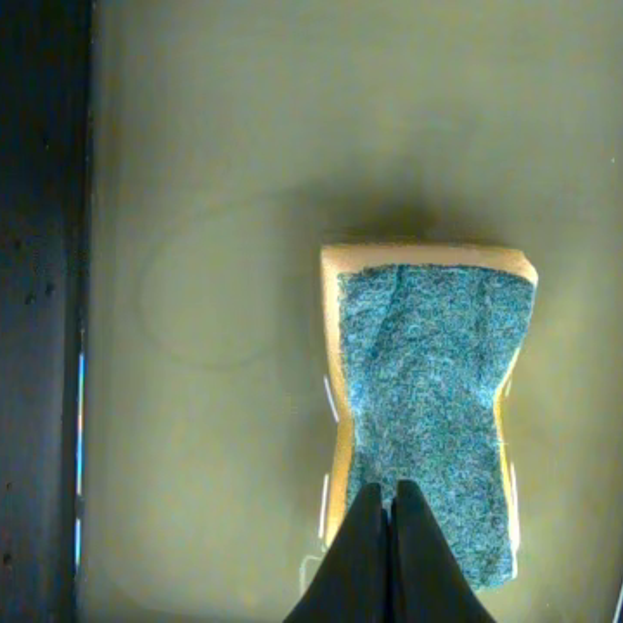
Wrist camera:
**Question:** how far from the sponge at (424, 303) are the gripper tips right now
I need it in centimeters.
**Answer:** Close to 5.7 cm.

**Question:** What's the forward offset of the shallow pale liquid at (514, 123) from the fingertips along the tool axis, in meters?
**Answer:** The shallow pale liquid at (514, 123) is 0.093 m ahead.

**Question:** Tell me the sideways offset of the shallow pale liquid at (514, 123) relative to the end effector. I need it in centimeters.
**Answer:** 3.4 cm right, more or less.

